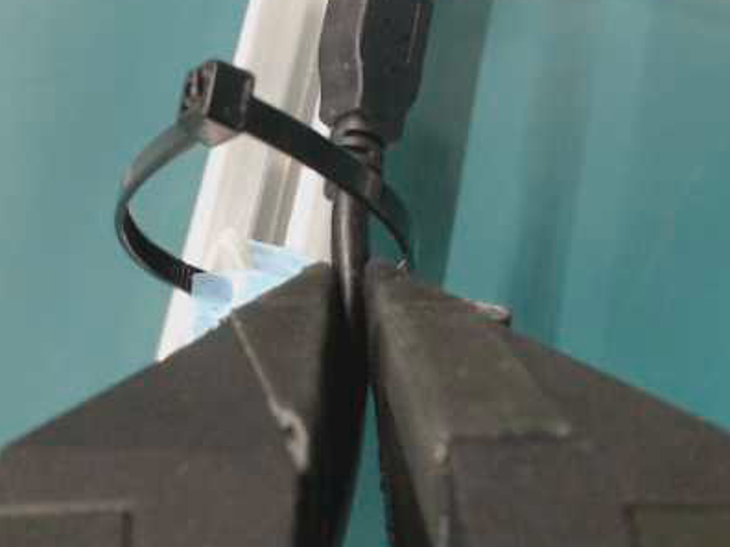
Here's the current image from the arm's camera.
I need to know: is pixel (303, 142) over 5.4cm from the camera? Yep
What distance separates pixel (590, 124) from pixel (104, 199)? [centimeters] The distance is about 10.3cm.
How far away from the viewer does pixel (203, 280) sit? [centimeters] I'd estimate 19.0cm.
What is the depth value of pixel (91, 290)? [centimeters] 22.4cm from the camera.
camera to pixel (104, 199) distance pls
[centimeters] Close to 23.1cm.
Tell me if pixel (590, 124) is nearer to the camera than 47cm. Yep
